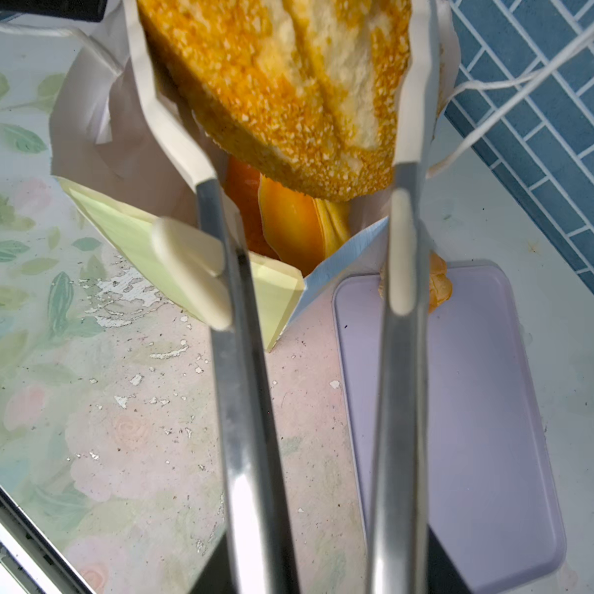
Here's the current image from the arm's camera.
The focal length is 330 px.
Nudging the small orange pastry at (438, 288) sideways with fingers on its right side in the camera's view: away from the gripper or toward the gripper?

Toward the gripper.

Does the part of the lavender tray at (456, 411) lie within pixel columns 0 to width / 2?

No.

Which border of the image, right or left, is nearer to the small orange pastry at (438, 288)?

Right.

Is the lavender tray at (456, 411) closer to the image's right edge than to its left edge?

Yes.

